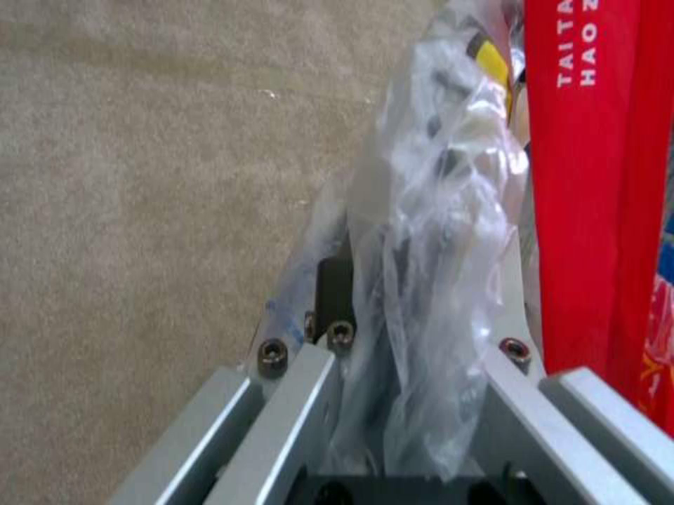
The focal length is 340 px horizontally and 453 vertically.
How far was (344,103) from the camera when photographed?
0.685 m

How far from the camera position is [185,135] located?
19.57 inches

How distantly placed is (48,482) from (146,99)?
36.9 centimetres

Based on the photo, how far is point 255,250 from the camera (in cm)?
47.8

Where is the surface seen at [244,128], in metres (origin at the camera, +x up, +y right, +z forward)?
(0.147, -0.146, 0.549)

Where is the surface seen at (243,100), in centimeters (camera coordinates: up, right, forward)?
(18.9, -15.4, 57.2)

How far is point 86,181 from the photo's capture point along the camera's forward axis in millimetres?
411

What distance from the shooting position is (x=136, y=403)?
1.157 feet

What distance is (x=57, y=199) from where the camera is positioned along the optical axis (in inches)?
15.34

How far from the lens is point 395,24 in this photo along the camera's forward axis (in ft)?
2.962

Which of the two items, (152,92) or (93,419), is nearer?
(93,419)

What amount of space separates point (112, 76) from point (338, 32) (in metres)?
0.469

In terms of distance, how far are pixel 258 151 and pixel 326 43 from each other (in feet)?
0.998

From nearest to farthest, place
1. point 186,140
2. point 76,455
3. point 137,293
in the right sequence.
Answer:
point 76,455, point 137,293, point 186,140

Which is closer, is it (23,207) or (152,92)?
(23,207)

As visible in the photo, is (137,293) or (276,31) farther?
(276,31)

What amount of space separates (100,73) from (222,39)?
206mm

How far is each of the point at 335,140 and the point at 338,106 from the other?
2.84 inches

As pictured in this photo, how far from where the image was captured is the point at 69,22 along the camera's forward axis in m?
0.480

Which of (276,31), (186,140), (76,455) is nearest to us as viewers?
(76,455)

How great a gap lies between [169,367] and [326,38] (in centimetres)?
59.6

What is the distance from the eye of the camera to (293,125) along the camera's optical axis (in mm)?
601

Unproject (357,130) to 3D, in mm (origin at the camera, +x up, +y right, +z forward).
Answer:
(177, 42, 672)
